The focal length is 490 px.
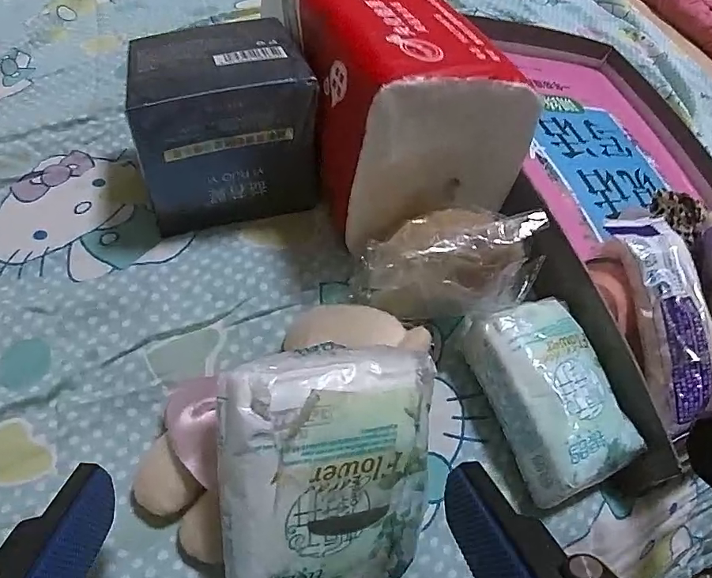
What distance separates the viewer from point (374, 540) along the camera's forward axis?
124 millimetres

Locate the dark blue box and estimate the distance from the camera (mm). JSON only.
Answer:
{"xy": [221, 125], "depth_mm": 178}

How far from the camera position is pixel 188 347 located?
0.580 feet

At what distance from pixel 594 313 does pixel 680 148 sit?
25.2 cm

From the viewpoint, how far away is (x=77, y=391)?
6.10 inches

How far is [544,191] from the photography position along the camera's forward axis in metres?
0.256

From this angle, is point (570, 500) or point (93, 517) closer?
point (93, 517)

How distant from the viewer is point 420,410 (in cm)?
12.9

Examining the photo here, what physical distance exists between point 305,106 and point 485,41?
81mm

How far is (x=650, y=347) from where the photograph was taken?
0.606 feet

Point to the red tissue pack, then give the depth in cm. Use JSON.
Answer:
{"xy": [399, 62], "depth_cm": 15.3}

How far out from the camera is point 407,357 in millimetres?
133

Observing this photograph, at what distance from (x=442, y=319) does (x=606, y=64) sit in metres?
0.351

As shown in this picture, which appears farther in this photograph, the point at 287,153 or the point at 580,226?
the point at 580,226

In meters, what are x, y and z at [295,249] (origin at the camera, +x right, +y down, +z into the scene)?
(-0.026, -0.018, 0.211)

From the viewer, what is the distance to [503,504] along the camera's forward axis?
94mm

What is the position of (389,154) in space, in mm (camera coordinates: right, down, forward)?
(13, -48, 170)

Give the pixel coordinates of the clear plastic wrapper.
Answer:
[446, 260]

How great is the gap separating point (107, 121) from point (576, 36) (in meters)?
0.370

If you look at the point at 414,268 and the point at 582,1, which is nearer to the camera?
the point at 414,268
